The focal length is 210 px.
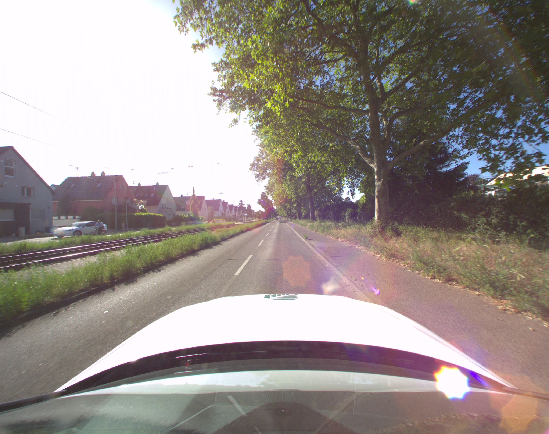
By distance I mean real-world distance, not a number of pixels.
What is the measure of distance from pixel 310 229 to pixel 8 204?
34009mm

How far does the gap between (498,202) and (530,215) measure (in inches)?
63.6

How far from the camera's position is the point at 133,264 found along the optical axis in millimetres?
5777

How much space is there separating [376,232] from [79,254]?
49.0 ft

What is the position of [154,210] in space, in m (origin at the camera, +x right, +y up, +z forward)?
(-30.92, 1.26, 51.33)

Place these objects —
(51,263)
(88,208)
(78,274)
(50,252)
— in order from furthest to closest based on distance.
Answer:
(88,208) → (50,252) → (51,263) → (78,274)

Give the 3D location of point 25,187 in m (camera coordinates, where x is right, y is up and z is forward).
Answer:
(-30.37, 3.33, 24.69)

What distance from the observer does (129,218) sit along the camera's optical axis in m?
33.3

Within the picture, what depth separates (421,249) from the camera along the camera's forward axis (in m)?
6.17

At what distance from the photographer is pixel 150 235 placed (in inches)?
810

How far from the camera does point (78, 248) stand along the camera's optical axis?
12347 millimetres

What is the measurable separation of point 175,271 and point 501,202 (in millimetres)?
13818

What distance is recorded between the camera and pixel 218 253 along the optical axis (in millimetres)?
9425

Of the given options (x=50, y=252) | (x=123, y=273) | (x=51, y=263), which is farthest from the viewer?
(x=50, y=252)

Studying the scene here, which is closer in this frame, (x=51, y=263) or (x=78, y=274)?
(x=78, y=274)

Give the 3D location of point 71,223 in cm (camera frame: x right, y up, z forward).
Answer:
(-3242, -126, 3223)

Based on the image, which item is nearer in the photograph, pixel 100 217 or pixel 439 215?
pixel 439 215

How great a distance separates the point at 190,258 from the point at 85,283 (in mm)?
3911

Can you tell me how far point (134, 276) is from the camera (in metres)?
5.54

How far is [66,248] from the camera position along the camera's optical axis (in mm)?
12354

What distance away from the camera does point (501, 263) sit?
13.4 feet

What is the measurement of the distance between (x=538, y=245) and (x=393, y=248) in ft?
10.7

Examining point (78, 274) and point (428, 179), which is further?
point (428, 179)
